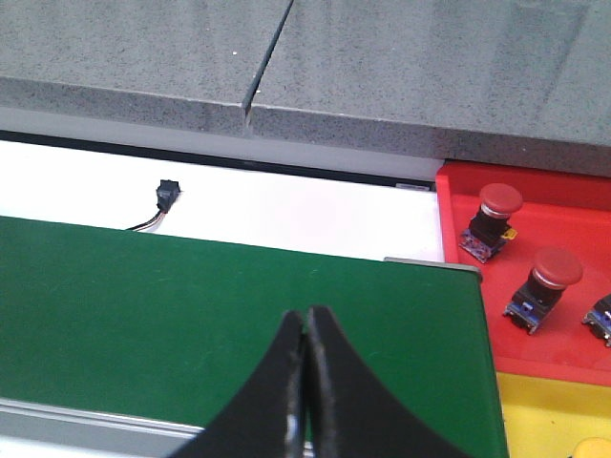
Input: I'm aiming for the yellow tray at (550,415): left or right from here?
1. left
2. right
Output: 2.
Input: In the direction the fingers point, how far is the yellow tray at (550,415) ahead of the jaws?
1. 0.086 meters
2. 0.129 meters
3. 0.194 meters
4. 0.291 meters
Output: 3.
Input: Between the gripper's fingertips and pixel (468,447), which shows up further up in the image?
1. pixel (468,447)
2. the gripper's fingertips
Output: 2.
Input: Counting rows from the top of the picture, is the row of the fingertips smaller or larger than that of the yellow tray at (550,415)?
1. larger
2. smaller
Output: 2.
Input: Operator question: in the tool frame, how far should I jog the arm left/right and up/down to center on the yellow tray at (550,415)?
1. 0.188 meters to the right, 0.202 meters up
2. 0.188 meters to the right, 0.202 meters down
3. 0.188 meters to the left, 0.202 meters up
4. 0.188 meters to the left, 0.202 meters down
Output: 2.
